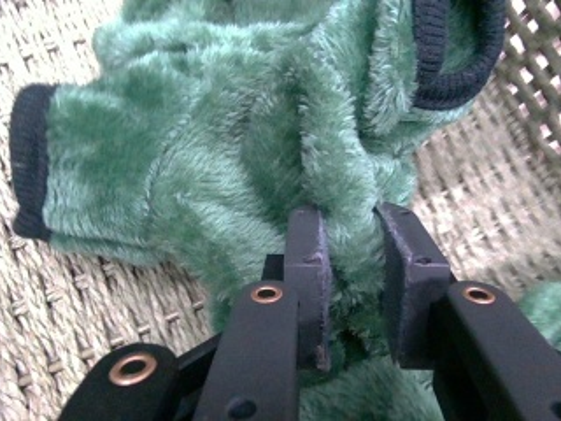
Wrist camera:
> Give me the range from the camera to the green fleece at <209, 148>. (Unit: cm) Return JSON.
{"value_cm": 10.5}
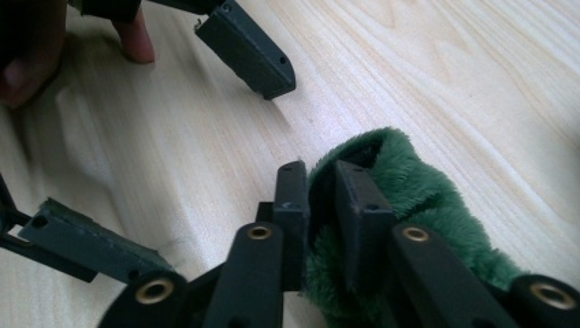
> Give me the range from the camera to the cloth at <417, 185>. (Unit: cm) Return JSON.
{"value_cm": 8.3}
